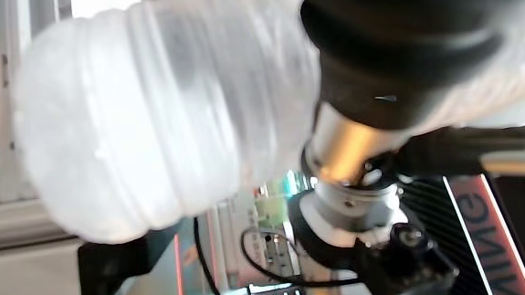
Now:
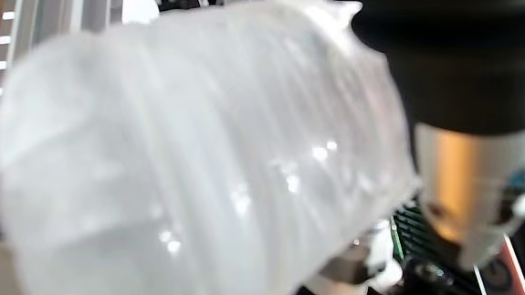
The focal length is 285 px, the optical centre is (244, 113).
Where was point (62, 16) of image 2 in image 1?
[9, 22]
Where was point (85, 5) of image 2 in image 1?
[32, 7]
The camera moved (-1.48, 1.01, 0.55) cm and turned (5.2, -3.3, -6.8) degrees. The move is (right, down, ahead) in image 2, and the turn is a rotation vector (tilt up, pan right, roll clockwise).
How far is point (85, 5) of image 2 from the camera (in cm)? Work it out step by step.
Same point in image 1: (32, 7)
Lens distortion: small
With the camera's turn undone = (32, 7) rotated by (-5.2, 3.3, 6.8) degrees = (74, 17)
Disparity in y = 17 - 5 = 12 px
Pixels from centre = 17 - 113 = -96 px
Depth = (focal length * move down - pixels from centre * move ahead) / disparity = (285 * 1.01 - (-96) * 0.55) / 12 = (287.85 - (-52.8)) / 12 = 340.65 / 12 = 28.4 cm
